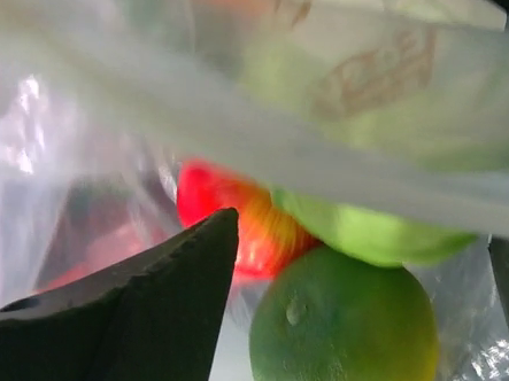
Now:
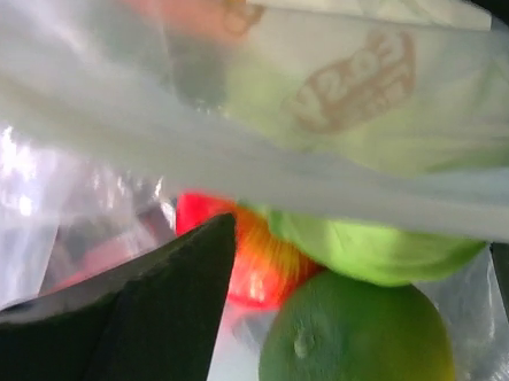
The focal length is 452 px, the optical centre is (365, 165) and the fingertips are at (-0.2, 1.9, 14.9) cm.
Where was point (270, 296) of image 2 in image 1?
[265, 265]
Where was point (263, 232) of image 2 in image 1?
[264, 202]
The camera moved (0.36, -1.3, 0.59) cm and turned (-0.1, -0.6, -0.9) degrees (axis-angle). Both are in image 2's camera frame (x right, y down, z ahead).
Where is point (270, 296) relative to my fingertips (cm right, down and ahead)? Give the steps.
Same point in image 1: (265, 265)
Lens distortion: small
Without the rotation = (265, 265) rotated by (0.1, 0.6, 0.9) degrees = (268, 262)
Parallax in y = 262 - 296 = -34 px
Pixels from centre = 262 - 165 = 97 px
Depth = (focal length * move down - pixels from centre * move ahead) / parallax = (452 * (-1.3) - 97 * 0.59) / (-34) = (-587.6 - 57.23) / (-34) = -644.83 / (-34) = 19.0 cm
Right of the camera = (x - centre x) * depth / focal length = (270 - 365) * 19.0 / 452 = -4.0 cm
Down from the camera = (y - centre y) * depth / focal length = (296 - 165) * 19.0 / 452 = 5.5 cm
Offset = (right, down, depth) - fingertips = (-4.0, 5.5, 19.0) - (-0.2, 1.9, 14.9) = (-3.8, 3.6, 4.1) cm
If I closed now, would that point be between the fingertips? no
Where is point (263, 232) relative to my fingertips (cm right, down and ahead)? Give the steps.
Same point in image 1: (264, 202)
Lens distortion: small
Without the rotation = (264, 202) rotated by (0.1, 0.6, 0.9) degrees = (268, 200)
Parallax in y = 200 - 232 = -32 px
Pixels from centre = 200 - 165 = 35 px
Depth = (focal length * move down - pixels from centre * move ahead) / parallax = (452 * (-1.3) - 35 * 0.59) / (-32) = (-587.6 - 20.65) / (-32) = -608.25 / (-32) = 19.0 cm
Right of the camera = (x - centre x) * depth / focal length = (263 - 365) * 19.0 / 452 = -4.3 cm
Down from the camera = (y - centre y) * depth / focal length = (232 - 165) * 19.0 / 452 = 2.8 cm
Offset = (right, down, depth) - fingertips = (-4.3, 2.8, 19.0) - (-0.2, 1.9, 14.9) = (-4.1, 0.9, 4.1) cm
If I closed now, would that point be between the fingertips? no
